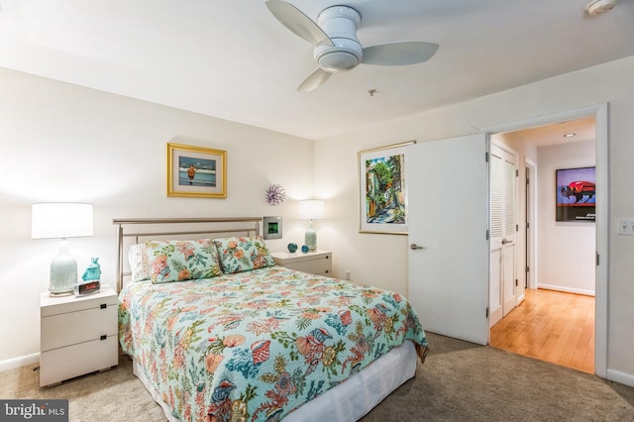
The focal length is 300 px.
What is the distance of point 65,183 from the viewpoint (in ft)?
8.84

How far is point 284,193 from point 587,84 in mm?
3399

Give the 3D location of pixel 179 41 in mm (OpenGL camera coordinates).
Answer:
(-929, 1151, -2031)

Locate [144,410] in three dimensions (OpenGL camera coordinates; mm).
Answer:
(-1149, -1327, -1993)

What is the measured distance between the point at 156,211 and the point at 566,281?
6099mm

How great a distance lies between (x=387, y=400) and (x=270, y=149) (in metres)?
3.29

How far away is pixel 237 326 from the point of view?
1.65 metres

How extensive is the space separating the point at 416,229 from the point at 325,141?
6.79ft

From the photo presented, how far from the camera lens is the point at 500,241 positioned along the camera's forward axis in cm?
356

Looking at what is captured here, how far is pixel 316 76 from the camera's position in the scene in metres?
2.04

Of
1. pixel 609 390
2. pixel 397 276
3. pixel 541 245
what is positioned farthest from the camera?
pixel 541 245

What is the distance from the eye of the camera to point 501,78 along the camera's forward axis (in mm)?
2596

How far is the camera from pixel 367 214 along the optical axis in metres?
4.09

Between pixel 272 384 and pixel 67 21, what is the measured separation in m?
2.42

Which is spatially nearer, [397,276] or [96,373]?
[96,373]

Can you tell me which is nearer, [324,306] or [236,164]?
[324,306]

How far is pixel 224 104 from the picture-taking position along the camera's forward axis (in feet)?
10.7

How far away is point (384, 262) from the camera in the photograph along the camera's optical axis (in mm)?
3920

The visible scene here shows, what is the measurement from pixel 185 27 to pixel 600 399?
12.2 ft

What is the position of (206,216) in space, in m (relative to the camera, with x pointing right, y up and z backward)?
(-1.32, -0.07, -3.58)

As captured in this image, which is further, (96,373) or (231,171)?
(231,171)

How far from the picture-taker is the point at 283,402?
148 cm

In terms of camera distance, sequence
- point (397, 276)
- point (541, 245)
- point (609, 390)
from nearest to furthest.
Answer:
point (609, 390), point (397, 276), point (541, 245)
